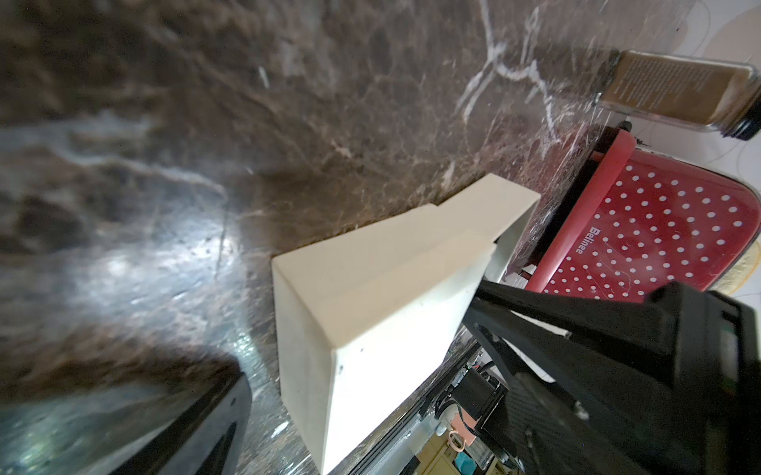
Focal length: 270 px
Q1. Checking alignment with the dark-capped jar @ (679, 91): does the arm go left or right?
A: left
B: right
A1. B: right

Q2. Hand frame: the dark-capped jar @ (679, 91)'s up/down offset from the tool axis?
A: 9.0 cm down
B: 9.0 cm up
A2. B: 9.0 cm up

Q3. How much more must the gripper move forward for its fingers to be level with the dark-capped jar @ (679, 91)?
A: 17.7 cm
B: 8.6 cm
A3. A: 17.7 cm

